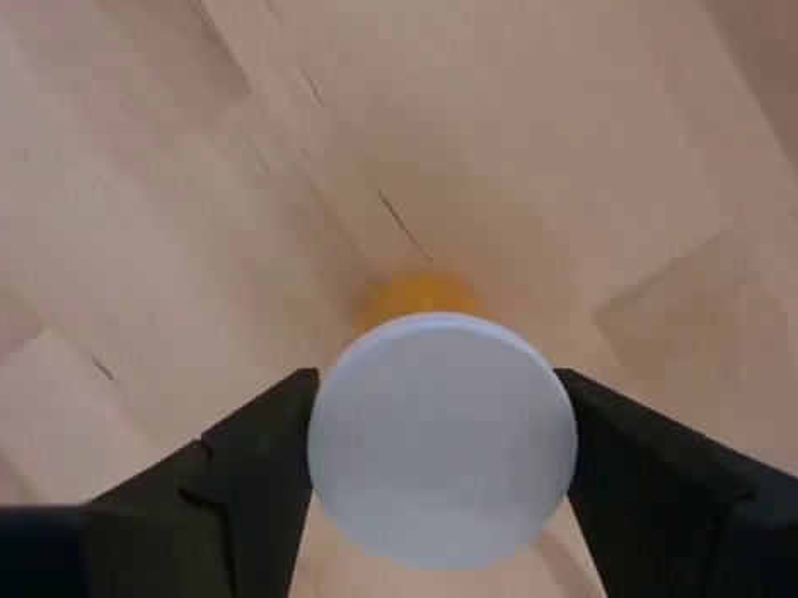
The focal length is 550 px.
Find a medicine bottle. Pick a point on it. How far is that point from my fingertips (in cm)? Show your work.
Where the fingertips would meet: pixel (442, 389), depth ≈ 10.9 cm
Medicine bottle: pixel (442, 431), depth ≈ 8.7 cm
Forward = object depth − fingertip depth = 8.7 − 10.9 = -2.2 cm
Right of the fingertips ≈ -0.2 cm
Down from the fingertips ≈ 0.3 cm
Straight-line distance = √(forward² + right² + down²) = √((-2.2)² + (-0.2)² + 0.3²) = 2.2 cm
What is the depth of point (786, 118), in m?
0.148
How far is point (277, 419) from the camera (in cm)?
8.0
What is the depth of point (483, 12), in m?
0.143
